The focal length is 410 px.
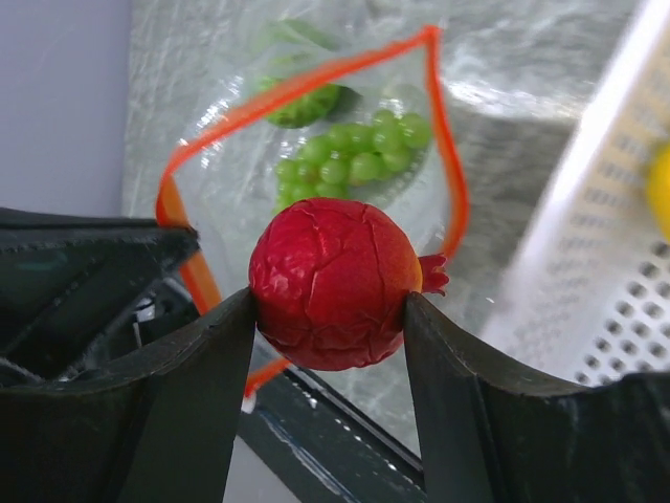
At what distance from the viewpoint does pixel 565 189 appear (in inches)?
6.21

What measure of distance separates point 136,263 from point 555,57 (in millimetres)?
246

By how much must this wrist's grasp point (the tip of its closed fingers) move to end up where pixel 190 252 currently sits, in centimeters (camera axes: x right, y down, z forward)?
(-6.2, -1.7, 3.1)

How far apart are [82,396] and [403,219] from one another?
275mm

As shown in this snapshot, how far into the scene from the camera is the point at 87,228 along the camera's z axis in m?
0.16

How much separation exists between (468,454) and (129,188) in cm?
68.4

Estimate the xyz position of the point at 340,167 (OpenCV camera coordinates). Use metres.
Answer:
(-0.002, -0.058, 0.291)

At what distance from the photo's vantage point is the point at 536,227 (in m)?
0.17

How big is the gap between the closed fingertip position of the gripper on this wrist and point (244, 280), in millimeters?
327

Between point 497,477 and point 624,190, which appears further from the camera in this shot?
point 624,190

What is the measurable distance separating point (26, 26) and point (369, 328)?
0.65 m

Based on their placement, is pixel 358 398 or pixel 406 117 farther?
pixel 358 398

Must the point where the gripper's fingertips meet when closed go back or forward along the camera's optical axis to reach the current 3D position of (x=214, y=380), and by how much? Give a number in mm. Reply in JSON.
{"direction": "back", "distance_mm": 48}

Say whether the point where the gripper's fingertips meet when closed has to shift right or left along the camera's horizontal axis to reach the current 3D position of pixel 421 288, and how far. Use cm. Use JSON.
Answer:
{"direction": "right", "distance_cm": 3.4}

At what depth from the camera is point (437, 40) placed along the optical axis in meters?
0.27

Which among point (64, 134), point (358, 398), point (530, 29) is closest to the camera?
point (530, 29)

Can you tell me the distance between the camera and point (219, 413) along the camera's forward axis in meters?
0.10

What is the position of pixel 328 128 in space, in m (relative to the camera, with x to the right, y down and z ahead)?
(-0.013, -0.104, 0.353)

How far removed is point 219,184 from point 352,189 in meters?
0.20

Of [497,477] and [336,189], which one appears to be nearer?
[497,477]

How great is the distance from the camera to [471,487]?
0.07m

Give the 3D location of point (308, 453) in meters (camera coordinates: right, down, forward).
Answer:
(-0.035, 0.206, 0.413)

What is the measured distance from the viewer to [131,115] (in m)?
0.61

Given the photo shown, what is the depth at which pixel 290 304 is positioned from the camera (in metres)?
0.13

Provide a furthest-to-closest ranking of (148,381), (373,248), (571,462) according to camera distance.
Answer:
(373,248) → (148,381) → (571,462)

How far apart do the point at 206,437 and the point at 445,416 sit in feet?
0.18

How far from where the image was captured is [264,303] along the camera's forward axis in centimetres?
13.5
